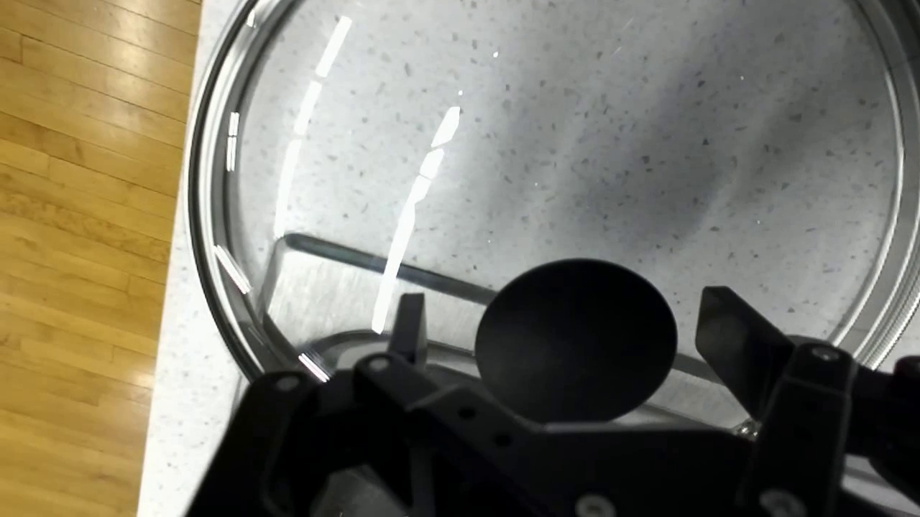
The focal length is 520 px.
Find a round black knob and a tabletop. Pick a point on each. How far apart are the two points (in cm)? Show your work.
Round black knob: at (575, 345), depth ~ 15.0 cm
Tabletop: at (188, 416), depth ~ 26.6 cm
Difference across the image ~ 18.1 cm
Depth difference = 26.6 - 15.0 = 11.6 cm
Straight-line distance = sqrt(difference across the image**2 + depth difference**2) = sqrt(18.1**2 + 11.6**2) = 21.5 cm
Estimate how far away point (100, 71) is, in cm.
103.9
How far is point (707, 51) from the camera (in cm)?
17.9
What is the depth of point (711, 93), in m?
0.186
